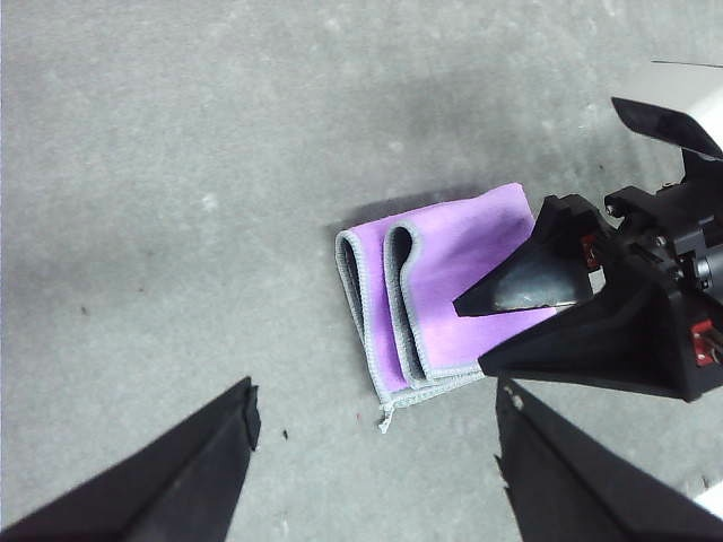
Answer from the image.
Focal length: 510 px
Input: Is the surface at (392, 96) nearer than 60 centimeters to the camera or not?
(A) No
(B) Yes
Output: B
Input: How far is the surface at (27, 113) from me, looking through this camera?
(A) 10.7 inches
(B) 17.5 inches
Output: A
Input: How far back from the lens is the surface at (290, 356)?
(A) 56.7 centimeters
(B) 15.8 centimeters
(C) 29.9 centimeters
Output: C
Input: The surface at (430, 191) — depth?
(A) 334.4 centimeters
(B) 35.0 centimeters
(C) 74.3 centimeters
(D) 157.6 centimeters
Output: B
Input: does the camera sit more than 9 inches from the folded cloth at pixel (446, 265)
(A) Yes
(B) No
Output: A
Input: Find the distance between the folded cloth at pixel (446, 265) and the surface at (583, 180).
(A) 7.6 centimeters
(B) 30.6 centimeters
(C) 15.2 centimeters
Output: C
